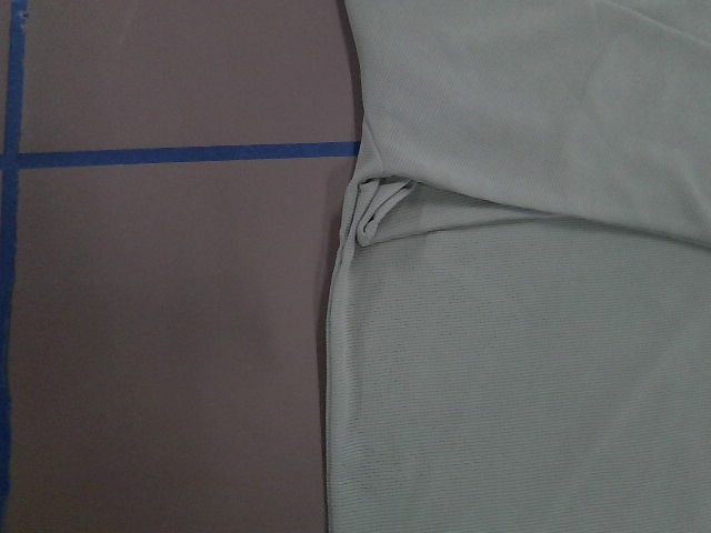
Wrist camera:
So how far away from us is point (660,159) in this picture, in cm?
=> about 34.9 centimeters
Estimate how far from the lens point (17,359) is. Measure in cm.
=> about 29.8 centimeters
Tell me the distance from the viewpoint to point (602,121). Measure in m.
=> about 0.351 meters
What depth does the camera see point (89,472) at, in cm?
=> about 29.0 centimeters
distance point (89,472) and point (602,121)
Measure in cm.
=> about 38.8 centimeters
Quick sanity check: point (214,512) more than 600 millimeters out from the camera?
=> no
